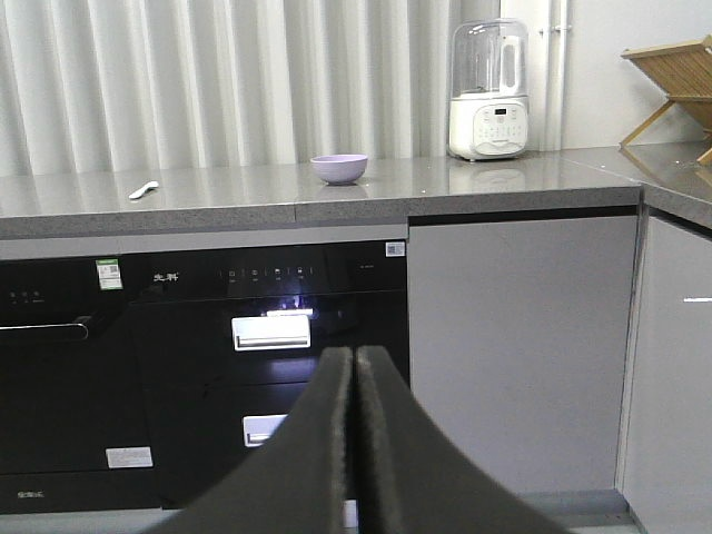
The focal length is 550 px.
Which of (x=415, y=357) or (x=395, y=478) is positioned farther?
(x=415, y=357)

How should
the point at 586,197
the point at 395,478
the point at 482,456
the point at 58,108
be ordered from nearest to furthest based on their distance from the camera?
the point at 395,478, the point at 586,197, the point at 482,456, the point at 58,108

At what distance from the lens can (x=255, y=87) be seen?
165.8 cm

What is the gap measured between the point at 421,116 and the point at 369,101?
6.51 inches

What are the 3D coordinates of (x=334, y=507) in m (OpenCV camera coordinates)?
(-0.002, 0.029, 0.063)

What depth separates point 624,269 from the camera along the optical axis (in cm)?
112.5

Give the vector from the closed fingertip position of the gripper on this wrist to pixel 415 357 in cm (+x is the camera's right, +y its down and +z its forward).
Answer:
(13.0, 20.1, 106.5)

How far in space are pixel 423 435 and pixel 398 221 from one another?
3.354 ft

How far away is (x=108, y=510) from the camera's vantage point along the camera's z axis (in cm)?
129.4

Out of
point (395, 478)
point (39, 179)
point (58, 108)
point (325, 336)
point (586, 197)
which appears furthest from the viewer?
point (58, 108)

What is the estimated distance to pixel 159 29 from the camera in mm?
1600

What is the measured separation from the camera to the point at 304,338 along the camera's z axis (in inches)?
46.29

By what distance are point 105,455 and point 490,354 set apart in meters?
0.883

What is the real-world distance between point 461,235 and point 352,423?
102.9 centimetres

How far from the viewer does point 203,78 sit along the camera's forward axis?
5.341 feet

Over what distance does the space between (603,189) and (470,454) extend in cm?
64.7

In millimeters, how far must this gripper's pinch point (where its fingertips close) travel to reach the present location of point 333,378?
22

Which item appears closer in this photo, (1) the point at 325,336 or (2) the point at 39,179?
(1) the point at 325,336

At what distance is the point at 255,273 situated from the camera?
1.132 meters

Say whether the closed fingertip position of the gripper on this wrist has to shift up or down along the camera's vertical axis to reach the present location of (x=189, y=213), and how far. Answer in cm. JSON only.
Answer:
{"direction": "up", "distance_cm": 10.2}

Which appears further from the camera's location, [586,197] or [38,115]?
[38,115]

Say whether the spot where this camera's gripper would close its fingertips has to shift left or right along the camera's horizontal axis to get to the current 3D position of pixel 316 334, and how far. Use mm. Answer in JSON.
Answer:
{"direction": "left", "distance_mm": 81}

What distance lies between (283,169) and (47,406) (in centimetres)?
80.0

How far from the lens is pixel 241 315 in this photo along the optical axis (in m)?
1.158

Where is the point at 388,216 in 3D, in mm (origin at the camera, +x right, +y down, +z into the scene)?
(67, -66, 1087)

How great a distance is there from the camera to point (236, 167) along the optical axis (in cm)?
164.1

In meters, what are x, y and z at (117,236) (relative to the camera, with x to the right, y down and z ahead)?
(-0.471, -0.027, 1.104)
